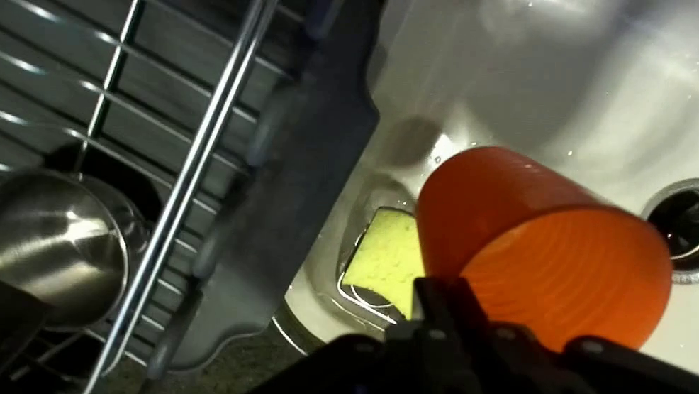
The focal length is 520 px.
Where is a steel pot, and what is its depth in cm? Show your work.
Position in the image: (53, 248)
Endpoints: (18, 288), (108, 185)
Size in the image = sqrt((108 - 18)^2 + (288 - 185)^2) = 137 px
True size ≈ 7.6 cm
Distance from the camera = focal length * true size / size in the image = 520 * 7.6 / 137 = 28.8 cm
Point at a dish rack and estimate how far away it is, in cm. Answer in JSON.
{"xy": [191, 163], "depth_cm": 24.0}
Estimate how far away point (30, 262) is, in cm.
28.7
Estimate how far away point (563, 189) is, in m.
0.157
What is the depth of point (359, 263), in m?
0.418
